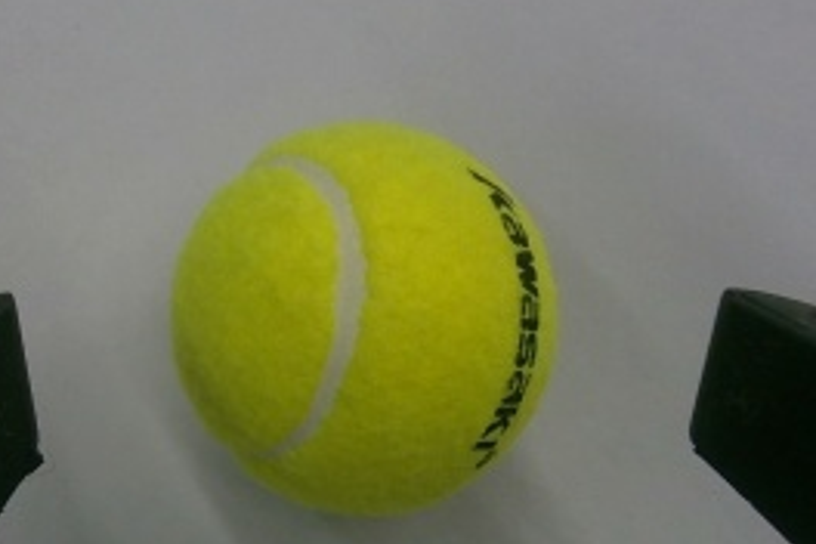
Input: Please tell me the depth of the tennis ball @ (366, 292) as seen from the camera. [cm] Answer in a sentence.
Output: Looking through the camera, the tennis ball @ (366, 292) is about 9.2 cm away.
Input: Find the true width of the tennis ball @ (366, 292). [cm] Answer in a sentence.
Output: To grasp the tennis ball @ (366, 292), the gripper must open about 6.0 cm.
